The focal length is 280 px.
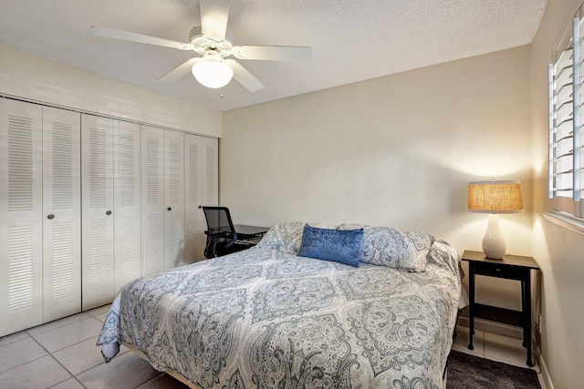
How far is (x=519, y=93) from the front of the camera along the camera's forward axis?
7.66 ft

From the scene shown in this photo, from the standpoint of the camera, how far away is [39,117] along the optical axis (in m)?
2.60

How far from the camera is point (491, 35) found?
7.14 feet

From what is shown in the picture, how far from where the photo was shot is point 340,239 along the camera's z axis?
244 cm

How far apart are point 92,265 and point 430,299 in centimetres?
319

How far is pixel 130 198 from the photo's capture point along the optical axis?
3281mm

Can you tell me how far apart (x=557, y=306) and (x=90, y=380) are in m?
2.91

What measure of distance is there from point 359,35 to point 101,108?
266 centimetres

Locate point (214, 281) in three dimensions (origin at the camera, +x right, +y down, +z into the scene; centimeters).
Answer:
(-50, 57, 185)

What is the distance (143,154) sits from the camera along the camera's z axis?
134 inches

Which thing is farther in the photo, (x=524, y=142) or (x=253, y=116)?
(x=253, y=116)

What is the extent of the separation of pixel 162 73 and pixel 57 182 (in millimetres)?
1474

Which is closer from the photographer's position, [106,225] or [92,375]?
[92,375]

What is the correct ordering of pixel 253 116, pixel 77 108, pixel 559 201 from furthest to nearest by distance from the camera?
pixel 253 116 > pixel 77 108 > pixel 559 201

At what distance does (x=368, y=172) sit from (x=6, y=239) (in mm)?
3376

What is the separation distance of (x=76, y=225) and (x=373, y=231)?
291cm

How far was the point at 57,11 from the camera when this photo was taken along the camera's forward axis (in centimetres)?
191

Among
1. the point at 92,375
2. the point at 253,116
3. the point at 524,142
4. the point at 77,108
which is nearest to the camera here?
the point at 92,375

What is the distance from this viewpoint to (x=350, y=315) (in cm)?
136

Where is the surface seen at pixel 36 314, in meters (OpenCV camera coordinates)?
(-2.36, 1.11, 2.61)

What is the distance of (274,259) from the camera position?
246 cm

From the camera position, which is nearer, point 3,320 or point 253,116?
point 3,320

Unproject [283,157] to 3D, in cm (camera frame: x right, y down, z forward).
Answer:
(-11, -48, 366)
